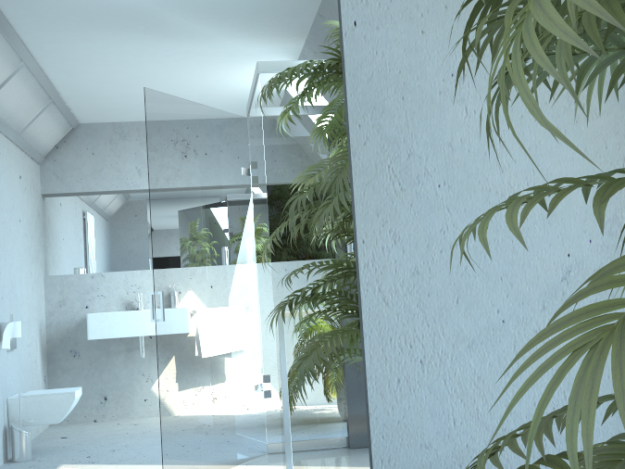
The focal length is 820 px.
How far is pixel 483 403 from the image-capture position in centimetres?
181

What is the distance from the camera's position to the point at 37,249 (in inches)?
68.0

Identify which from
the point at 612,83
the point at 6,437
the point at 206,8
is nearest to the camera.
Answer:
the point at 612,83

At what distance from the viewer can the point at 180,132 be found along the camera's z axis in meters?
1.79

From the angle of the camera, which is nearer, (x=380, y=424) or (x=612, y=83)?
(x=612, y=83)

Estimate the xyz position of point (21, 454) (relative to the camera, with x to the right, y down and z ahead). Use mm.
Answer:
(-598, 452, 1691)

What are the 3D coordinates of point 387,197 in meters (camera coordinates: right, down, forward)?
(0.17, -0.08, 1.82)

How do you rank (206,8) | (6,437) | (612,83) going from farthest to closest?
1. (206,8)
2. (6,437)
3. (612,83)

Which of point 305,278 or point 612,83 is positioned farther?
point 305,278

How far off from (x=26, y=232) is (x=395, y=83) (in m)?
0.87

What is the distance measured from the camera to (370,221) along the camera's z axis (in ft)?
5.94

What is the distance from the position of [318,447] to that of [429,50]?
91 centimetres

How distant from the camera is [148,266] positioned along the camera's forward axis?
175 cm

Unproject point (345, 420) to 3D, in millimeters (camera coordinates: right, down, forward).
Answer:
(72, 402, 1785)

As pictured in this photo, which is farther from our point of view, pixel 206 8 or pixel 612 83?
pixel 206 8

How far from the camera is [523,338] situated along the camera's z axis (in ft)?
6.02

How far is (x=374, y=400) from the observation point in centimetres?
178

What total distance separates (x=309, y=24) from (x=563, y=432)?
1070 mm

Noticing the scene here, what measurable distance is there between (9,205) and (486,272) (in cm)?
104

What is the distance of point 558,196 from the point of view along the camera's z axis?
0.78 metres

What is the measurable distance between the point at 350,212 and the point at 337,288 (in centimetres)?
17

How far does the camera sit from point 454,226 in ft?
6.02

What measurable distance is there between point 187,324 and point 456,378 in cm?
60
